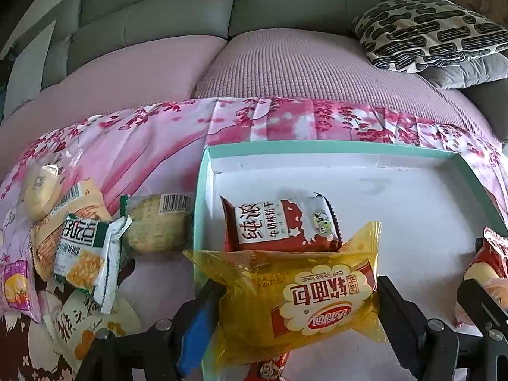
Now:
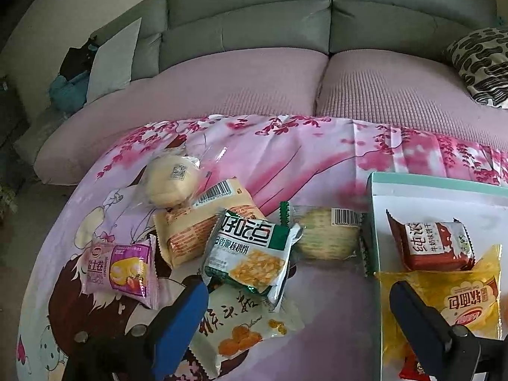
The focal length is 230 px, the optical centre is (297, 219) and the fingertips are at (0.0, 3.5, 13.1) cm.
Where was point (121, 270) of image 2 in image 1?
[10, 288]
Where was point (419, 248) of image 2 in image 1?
[251, 234]
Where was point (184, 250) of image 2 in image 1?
[49, 259]
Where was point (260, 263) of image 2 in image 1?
[86, 263]
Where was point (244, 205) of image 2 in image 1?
[89, 206]
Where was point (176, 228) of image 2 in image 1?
[40, 239]
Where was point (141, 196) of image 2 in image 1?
[24, 212]
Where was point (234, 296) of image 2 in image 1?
[82, 300]
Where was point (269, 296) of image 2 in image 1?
[95, 296]
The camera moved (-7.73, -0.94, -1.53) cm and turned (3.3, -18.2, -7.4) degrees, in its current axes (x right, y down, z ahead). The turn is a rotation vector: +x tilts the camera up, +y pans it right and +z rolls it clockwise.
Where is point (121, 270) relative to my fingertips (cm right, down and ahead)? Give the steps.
Same point in image 1: (10, 288)
Lens distortion: too large to triangulate
Estimated depth ≈ 15.5 cm
Right of the camera ≈ -15.5 cm
Down from the camera ≈ 4.5 cm
Offset = (right, down, depth) − fingertips = (-15.5, 4.5, 15.5) − (0.0, 3.5, 13.1) = (-15.5, 1.0, 2.4) cm
Between the fingers? no
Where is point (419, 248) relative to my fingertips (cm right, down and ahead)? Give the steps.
Same point in image 1: (251, 234)
Lens distortion: too large to triangulate
Estimated depth ≈ 15.6 cm
Right of the camera ≈ 9.3 cm
Down from the camera ≈ 2.2 cm
Offset = (right, down, depth) − fingertips = (9.3, 2.2, 15.6) − (0.0, 3.5, 13.1) = (9.3, -1.3, 2.5) cm
Between the fingers? no
